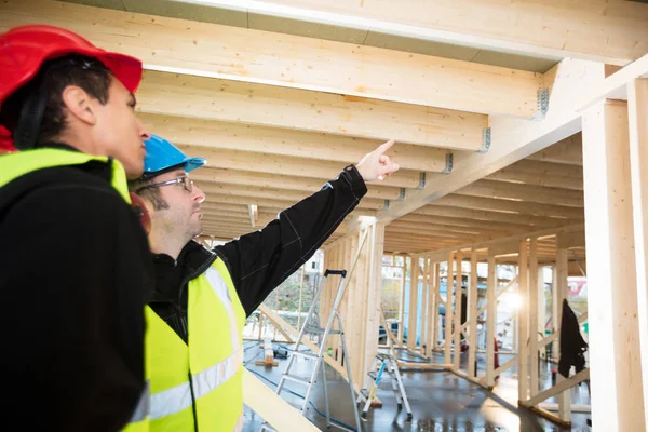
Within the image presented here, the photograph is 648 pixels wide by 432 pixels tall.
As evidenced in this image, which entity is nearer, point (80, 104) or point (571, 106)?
point (80, 104)

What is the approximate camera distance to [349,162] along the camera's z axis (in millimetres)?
4406

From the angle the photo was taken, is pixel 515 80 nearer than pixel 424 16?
No

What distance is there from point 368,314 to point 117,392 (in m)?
6.37

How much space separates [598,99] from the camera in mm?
2365

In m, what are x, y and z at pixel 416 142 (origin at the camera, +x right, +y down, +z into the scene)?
(0.77, -0.62, 3.59)

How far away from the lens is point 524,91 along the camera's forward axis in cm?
292

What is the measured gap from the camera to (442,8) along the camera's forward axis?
2.00m

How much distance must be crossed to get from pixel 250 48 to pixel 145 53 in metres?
0.60

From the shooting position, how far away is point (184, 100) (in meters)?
3.29

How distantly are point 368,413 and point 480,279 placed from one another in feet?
35.1

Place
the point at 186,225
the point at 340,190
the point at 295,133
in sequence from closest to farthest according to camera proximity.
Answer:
the point at 186,225 → the point at 340,190 → the point at 295,133

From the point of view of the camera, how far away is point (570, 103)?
103 inches

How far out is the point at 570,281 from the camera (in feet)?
49.2

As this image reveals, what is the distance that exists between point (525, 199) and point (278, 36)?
12.7 feet

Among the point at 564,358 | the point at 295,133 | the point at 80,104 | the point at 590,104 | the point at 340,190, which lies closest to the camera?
the point at 80,104

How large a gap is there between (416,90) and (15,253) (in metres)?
2.67

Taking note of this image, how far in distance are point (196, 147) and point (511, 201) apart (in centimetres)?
413

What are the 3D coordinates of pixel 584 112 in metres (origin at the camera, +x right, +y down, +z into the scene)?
(1.51, -0.60, 2.48)

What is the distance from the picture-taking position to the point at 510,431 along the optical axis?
18.1 ft

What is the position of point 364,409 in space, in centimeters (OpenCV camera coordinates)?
(55, 265, 586)

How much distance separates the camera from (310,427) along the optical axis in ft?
8.77

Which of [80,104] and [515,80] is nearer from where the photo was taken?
[80,104]
